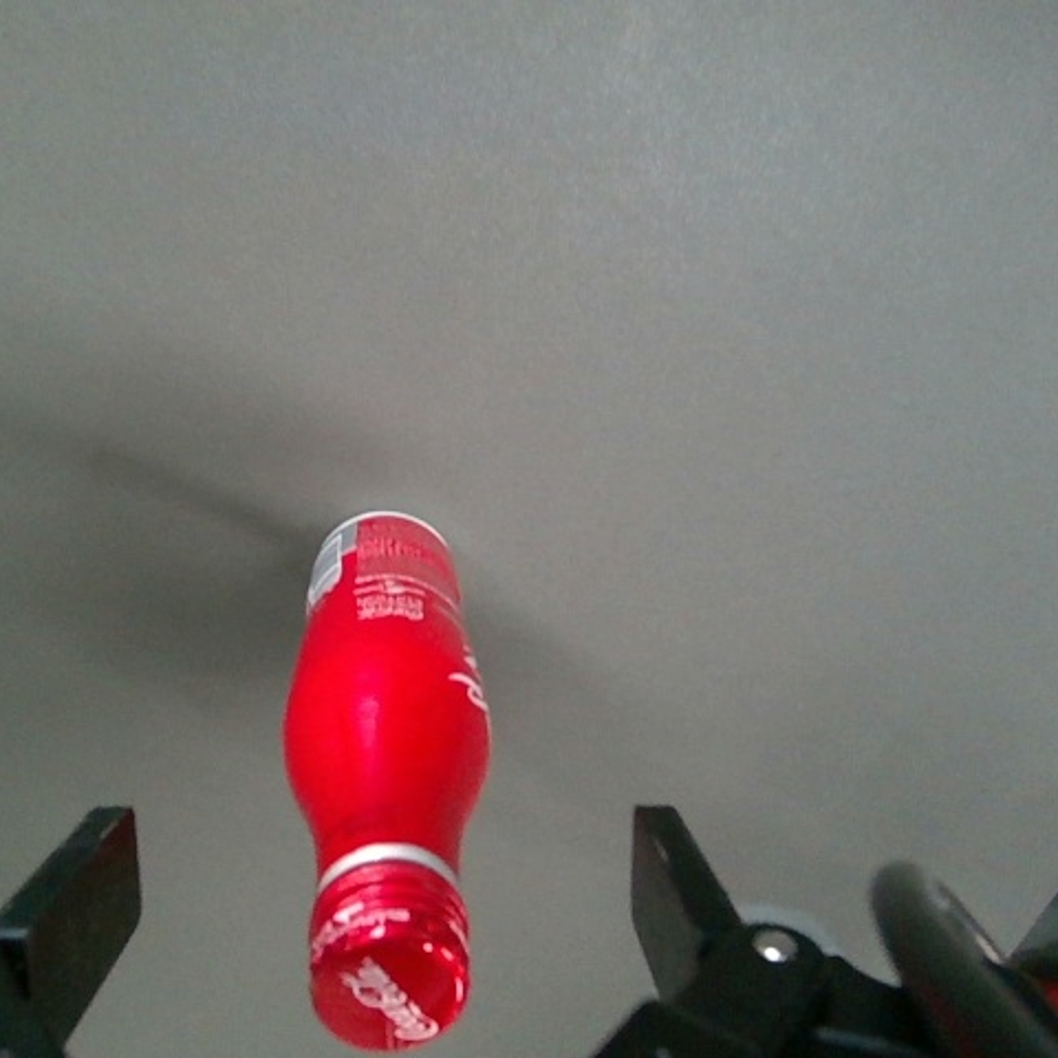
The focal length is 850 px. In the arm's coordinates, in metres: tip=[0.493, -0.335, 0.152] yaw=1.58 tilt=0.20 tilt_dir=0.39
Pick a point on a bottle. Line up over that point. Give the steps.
Bottle: pixel (386, 706)
Where the gripper would land: (375, 821)
Gap right in the picture ≈ 0.003 m
Gap up in the picture ≈ 0.008 m
Picture right, in the arm's axes = (cos(yaw), sin(yaw)) = (cos(1.58), sin(1.58)) = (-0.009, 1.000)
Picture up, in the arm's axes = (-sin(yaw), cos(yaw)) = (-1.000, -0.009)
Move = gap right * picture right + gap up * picture up = 0.003 * (-0.009, 1.000) + 0.008 * (-1.000, -0.009) = (-0.008, 0.003) m
Target = tip + move = (0.493, -0.335) + (-0.008, 0.003) = (0.485, -0.332) m
Length of the move = sqrt((-0.008)^2 + 0.003^2) = 0.009 m
Lined up before moving (within 0.02 m)? 0.009 < 0.02, so yes
